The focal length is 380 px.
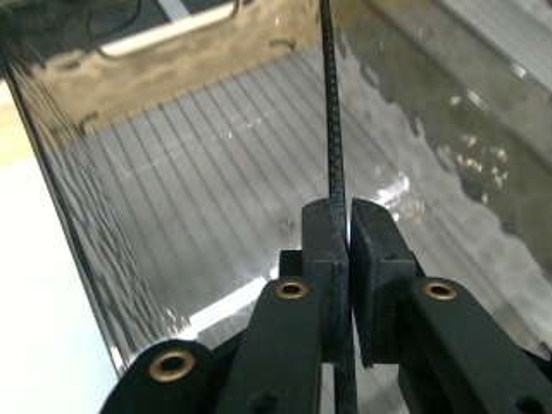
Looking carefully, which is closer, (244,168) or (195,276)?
(195,276)

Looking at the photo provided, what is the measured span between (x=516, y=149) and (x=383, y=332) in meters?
0.144

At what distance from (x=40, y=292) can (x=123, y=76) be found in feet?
0.428

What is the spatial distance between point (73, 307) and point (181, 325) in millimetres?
55

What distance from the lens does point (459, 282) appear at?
18.6cm

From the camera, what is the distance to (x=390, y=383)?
16.7 centimetres

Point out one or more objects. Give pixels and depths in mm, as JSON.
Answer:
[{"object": "ribbed bin floor", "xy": [202, 173], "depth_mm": 223}]

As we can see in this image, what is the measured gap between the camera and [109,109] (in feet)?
0.795

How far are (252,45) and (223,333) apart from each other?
186 millimetres

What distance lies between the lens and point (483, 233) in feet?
0.641

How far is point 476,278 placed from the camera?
186 millimetres

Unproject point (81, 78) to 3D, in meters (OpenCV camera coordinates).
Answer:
(-0.112, -0.075, 0.226)

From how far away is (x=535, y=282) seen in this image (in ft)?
0.603

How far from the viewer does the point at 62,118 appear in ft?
0.755

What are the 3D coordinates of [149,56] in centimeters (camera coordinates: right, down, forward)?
(-7.7, -9.2, 23.5)

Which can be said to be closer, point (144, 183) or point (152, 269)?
point (152, 269)

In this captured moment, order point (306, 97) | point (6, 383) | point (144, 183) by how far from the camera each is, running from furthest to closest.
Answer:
point (306, 97)
point (144, 183)
point (6, 383)

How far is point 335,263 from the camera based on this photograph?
7.7 cm
